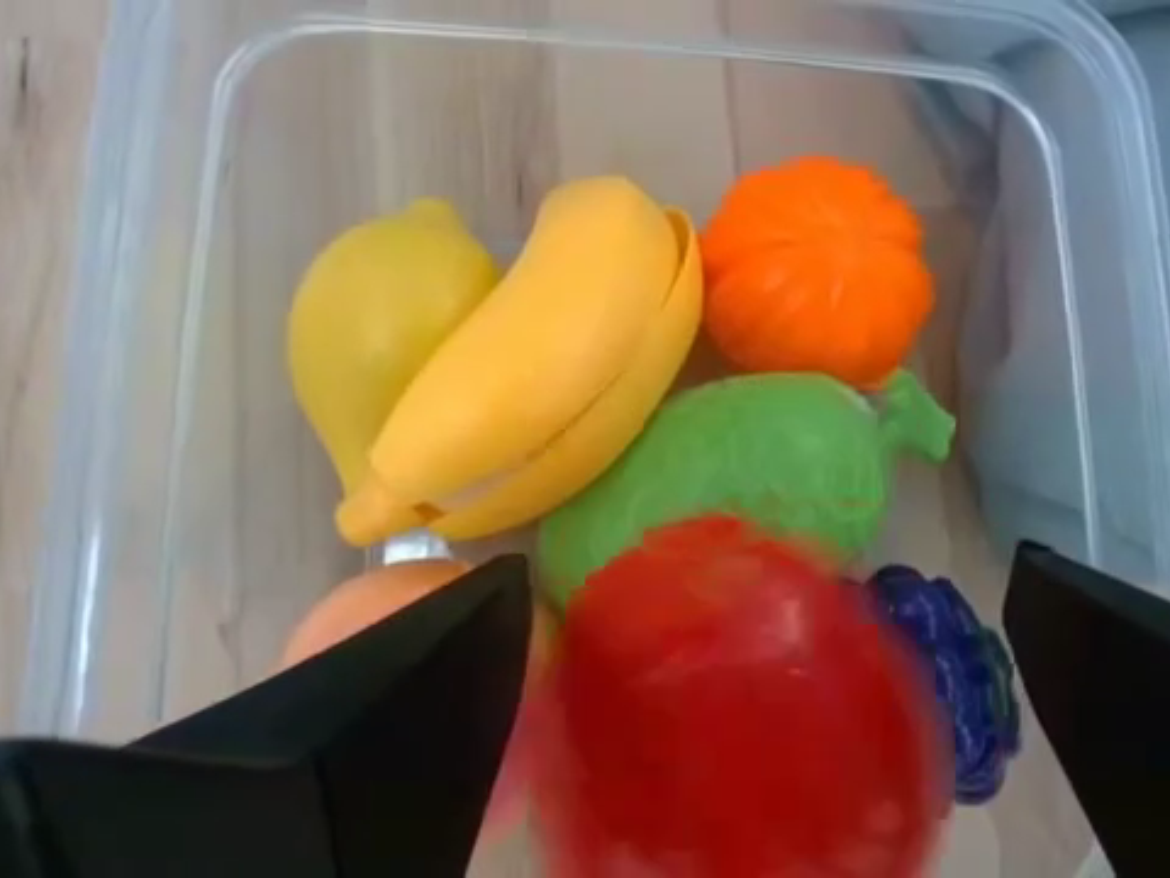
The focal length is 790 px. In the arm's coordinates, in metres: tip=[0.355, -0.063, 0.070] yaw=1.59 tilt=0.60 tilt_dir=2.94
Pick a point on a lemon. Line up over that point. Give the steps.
Lemon: at (366, 308)
Going straight down, the gripper lands at: (763, 585)
Offset right in the image: about -0.065 m
Offset up in the image: about 0.049 m
Image right, in the arm's axes = (cos(yaw), sin(yaw)) = (cos(1.59), sin(1.59)) = (-0.019, 1.000)
Image up, in the arm's axes = (-sin(yaw), cos(yaw)) = (-1.000, -0.019)
Move = offset right * image right + offset up * image up = -0.065 * (-0.019, 1.000) + 0.049 * (-1.000, -0.019) = (-0.048, -0.066) m
New position = tip + move = (0.355, -0.063) + (-0.048, -0.066) = (0.307, -0.129) m
Distance to move = sqrt((-0.048)^2 + (-0.066)^2) = 0.082 m
Already lined up (within 0.02 m)? 0.082 >= 0.02, so no
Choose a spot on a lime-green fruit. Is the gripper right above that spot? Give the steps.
Lime-green fruit: at (732, 464)
Going straight down, the gripper lands at: (763, 585)
Offset right in the image: about 0.000 m
Offset up in the image: about 0.022 m
Image right, in the arm's axes = (cos(yaw), sin(yaw)) = (cos(1.59), sin(1.59)) = (-0.019, 1.000)
Image up, in the arm's axes = (-sin(yaw), cos(yaw)) = (-1.000, -0.019)
Move = offset right * image right + offset up * image up = 0.000 * (-0.019, 1.000) + 0.022 * (-1.000, -0.019) = (-0.022, 0.000) m
New position = tip + move = (0.355, -0.063) + (-0.022, 0.000) = (0.333, -0.063) m
Distance to move = sqrt((-0.022)^2 + 0.000^2) = 0.022 m
Lined up (within 0.02 m)? 0.022 >= 0.02, so no
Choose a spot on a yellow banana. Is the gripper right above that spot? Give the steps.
Yellow banana: at (542, 359)
Going straight down, the gripper lands at: (763, 585)
Offset right in the image: about -0.032 m
Offset up in the image: about 0.034 m
Image right, in the arm's axes = (cos(yaw), sin(yaw)) = (cos(1.59), sin(1.59)) = (-0.019, 1.000)
Image up, in the arm's axes = (-sin(yaw), cos(yaw)) = (-1.000, -0.019)
Move = offset right * image right + offset up * image up = -0.032 * (-0.019, 1.000) + 0.034 * (-1.000, -0.019) = (-0.033, -0.033) m
New position = tip + move = (0.355, -0.063) + (-0.033, -0.033) = (0.322, -0.096) m
Distance to move = sqrt((-0.033)^2 + (-0.033)^2) = 0.047 m
Lined up (within 0.02 m)? 0.047 >= 0.02, so no
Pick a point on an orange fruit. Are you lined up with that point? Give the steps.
Orange fruit: at (817, 259)
Going straight down, the gripper lands at: (763, 585)
Offset right in the image: about 0.019 m
Offset up in the image: about 0.066 m
Image right, in the arm's axes = (cos(yaw), sin(yaw)) = (cos(1.59), sin(1.59)) = (-0.019, 1.000)
Image up, in the arm's axes = (-sin(yaw), cos(yaw)) = (-1.000, -0.019)
Move = offset right * image right + offset up * image up = 0.019 * (-0.019, 1.000) + 0.066 * (-1.000, -0.019) = (-0.066, 0.018) m
New position = tip + move = (0.355, -0.063) + (-0.066, 0.018) = (0.289, -0.045) m
Distance to move = sqrt((-0.066)^2 + 0.018^2) = 0.068 m
Lined up (within 0.02 m)? 0.068 >= 0.02, so no
